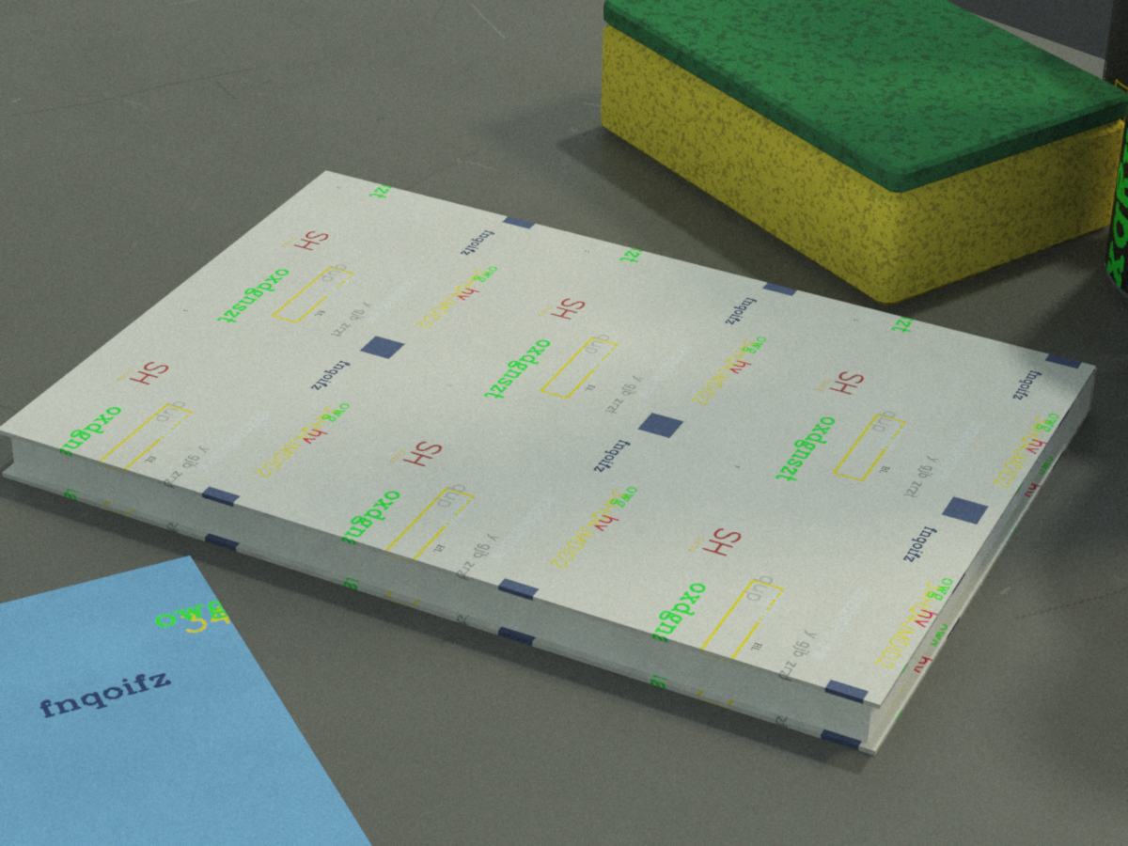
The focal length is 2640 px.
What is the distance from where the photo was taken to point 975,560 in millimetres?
500

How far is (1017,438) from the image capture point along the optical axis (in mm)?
523

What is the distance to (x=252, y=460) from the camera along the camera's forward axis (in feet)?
1.680

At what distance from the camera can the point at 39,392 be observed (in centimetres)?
55.3

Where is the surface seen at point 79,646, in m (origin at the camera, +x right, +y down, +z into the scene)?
(-0.082, 0.038, 0.446)

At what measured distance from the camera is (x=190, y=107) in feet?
2.189

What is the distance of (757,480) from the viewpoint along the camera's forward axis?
1.670 feet

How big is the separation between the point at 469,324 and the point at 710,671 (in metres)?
0.119

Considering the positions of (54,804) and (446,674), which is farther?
(446,674)

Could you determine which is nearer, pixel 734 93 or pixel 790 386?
pixel 790 386

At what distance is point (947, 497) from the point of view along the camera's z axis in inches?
19.89

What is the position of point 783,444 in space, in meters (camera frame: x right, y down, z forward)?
(0.043, 0.004, 0.520)

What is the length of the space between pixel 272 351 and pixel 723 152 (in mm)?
131

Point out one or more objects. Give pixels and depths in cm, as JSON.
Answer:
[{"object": "sponge", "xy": [868, 130], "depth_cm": 58.5}]

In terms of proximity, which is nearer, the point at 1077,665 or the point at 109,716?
the point at 109,716

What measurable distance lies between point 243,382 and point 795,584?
0.126 meters

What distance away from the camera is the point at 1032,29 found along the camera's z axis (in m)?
2.805

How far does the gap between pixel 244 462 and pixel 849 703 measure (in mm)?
130
